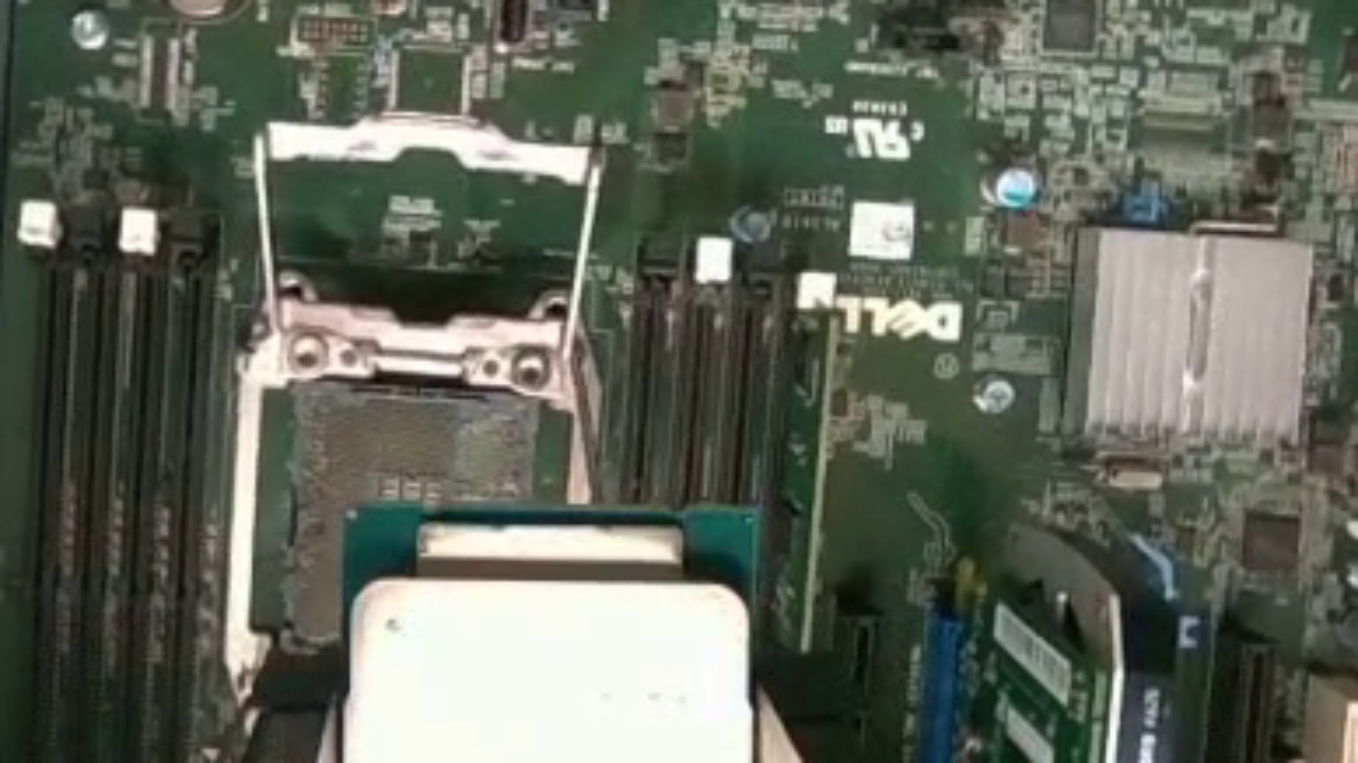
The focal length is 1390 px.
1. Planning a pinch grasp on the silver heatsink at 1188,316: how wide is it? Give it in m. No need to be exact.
0.05
